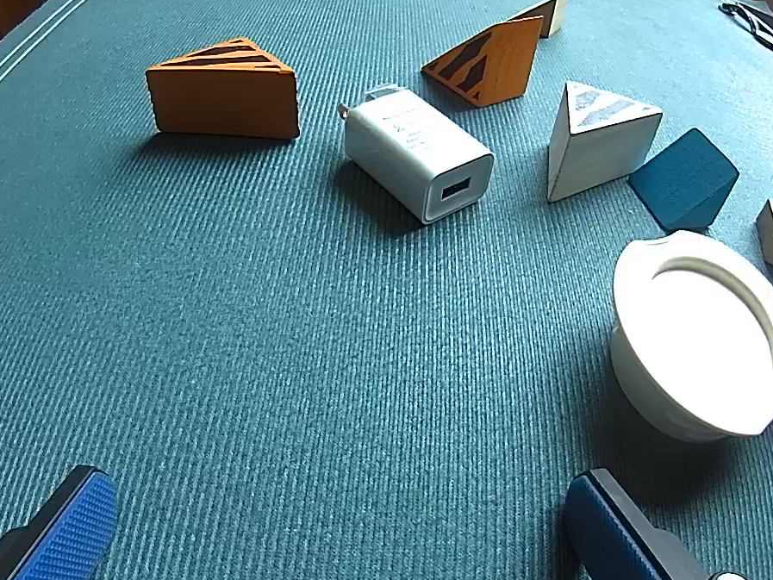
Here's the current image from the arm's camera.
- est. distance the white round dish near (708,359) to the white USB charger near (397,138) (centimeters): 11.0
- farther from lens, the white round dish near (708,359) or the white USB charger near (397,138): white USB charger
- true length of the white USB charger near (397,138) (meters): 0.049
